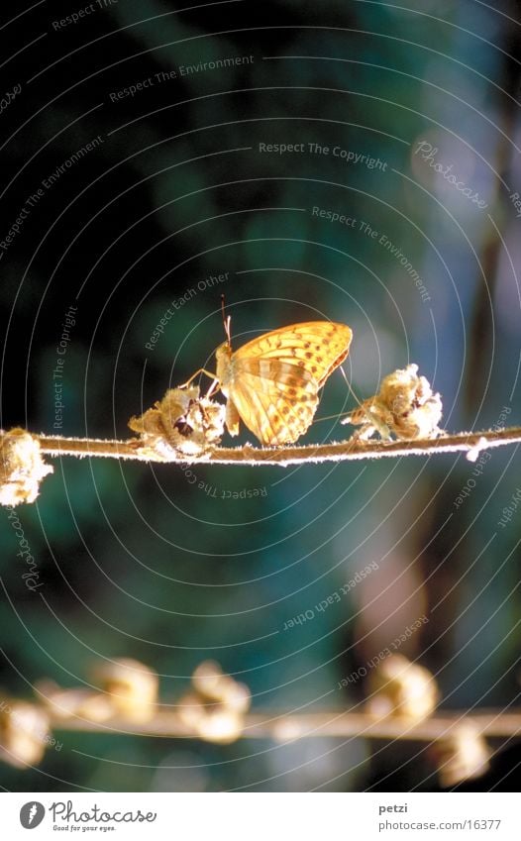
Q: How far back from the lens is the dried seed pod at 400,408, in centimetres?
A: 27.7 centimetres
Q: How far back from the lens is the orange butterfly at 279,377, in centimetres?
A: 32.6 centimetres
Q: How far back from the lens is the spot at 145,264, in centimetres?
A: 37.7 centimetres
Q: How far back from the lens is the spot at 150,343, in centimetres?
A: 37.4 centimetres
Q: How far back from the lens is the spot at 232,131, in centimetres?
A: 38.7 centimetres
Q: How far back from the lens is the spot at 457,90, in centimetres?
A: 39.4 centimetres
